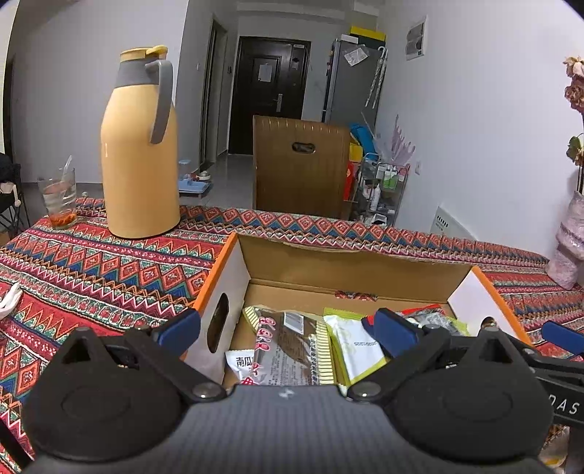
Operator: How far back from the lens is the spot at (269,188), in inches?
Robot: 39.7 inches
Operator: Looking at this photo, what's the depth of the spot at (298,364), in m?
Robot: 0.212 meters
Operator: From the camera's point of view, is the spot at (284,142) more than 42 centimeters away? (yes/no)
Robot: yes
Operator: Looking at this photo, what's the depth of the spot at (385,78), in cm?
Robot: 229.5 centimeters
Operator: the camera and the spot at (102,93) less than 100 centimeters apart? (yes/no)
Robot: no
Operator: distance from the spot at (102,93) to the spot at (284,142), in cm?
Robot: 243.1 centimeters
